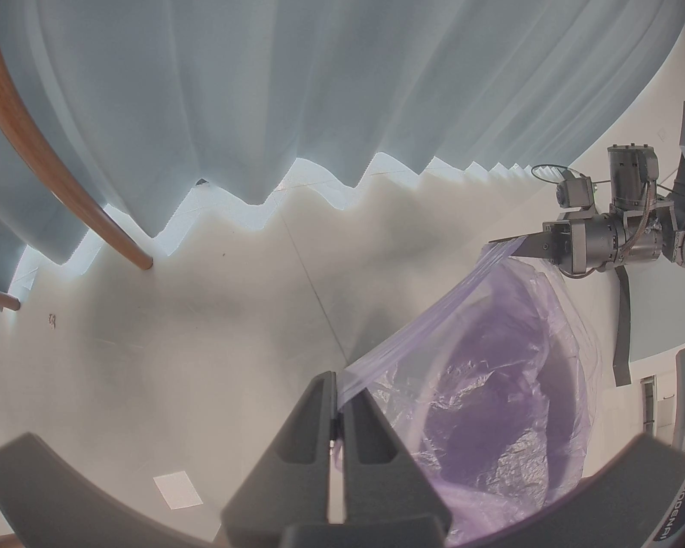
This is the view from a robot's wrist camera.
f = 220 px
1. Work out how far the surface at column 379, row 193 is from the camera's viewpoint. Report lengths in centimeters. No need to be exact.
50 centimeters
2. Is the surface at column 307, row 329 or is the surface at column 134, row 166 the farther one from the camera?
the surface at column 307, row 329
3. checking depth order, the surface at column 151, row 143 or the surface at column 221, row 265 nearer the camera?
the surface at column 151, row 143
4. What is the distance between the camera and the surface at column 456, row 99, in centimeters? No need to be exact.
36 centimeters
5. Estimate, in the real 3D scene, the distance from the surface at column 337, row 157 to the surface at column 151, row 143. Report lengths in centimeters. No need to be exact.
31 centimeters
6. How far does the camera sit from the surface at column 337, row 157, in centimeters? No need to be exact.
39 centimeters
